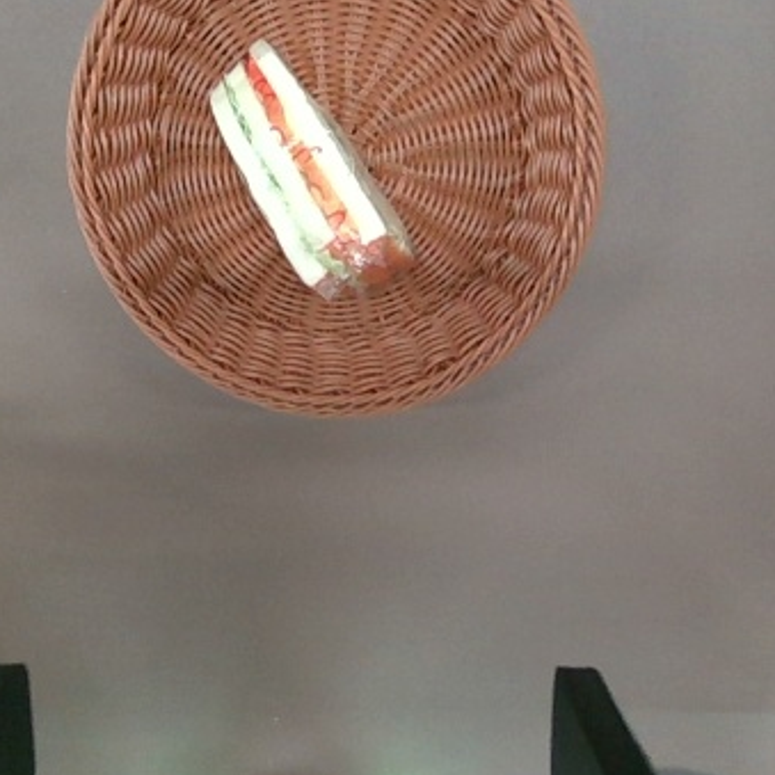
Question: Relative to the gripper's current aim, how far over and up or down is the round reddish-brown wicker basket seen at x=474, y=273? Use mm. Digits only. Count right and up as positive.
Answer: [+81, +63]

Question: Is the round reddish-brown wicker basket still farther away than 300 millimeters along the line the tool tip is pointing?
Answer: yep

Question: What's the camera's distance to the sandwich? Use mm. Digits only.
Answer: 445

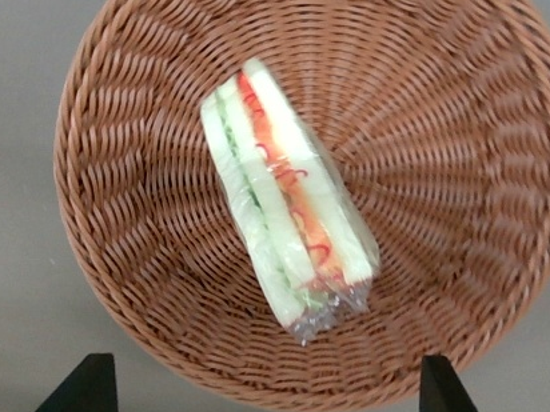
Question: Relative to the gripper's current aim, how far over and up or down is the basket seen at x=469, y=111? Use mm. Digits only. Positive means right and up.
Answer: [+112, +79]

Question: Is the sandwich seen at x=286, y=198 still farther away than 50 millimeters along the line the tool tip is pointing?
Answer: yep

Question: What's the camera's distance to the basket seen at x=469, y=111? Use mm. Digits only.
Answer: 322

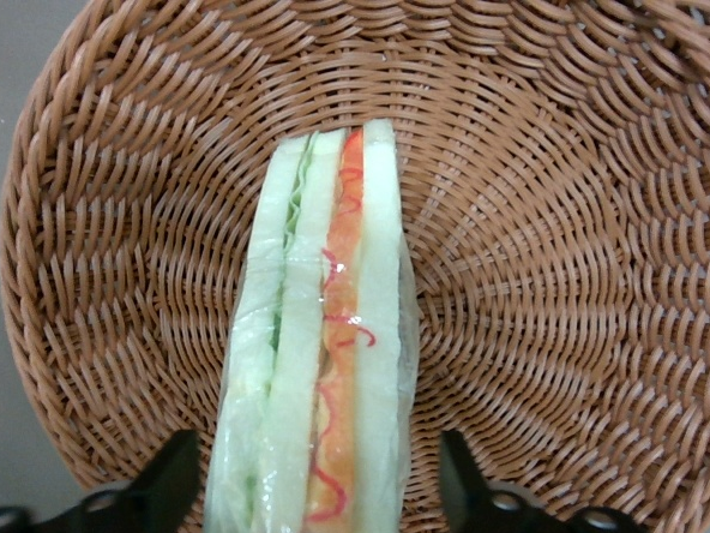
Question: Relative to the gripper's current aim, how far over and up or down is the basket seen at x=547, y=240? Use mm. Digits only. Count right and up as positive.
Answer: [+92, +69]

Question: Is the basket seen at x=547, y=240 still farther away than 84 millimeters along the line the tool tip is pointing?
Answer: nope

